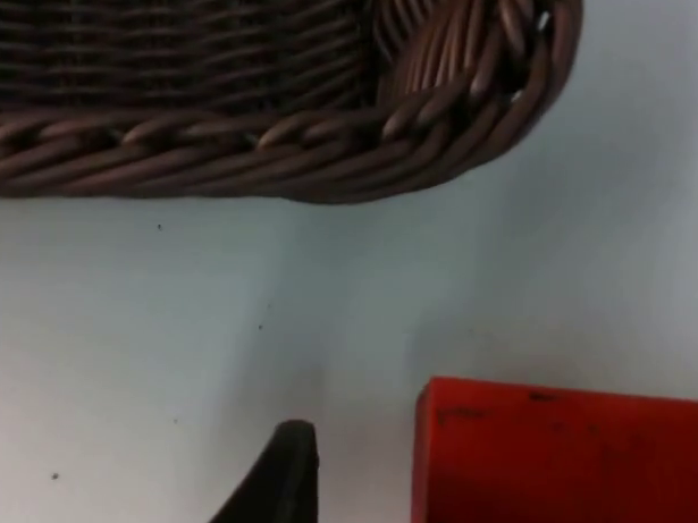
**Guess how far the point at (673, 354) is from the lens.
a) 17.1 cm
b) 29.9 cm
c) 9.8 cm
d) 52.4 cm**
a

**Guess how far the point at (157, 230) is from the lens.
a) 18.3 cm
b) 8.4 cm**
a

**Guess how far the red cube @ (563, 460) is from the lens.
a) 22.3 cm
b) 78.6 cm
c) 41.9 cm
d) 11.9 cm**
d

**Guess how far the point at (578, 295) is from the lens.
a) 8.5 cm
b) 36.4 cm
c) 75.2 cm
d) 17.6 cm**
d

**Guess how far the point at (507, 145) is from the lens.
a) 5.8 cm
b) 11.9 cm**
b

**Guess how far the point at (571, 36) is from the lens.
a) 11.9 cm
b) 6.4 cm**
a

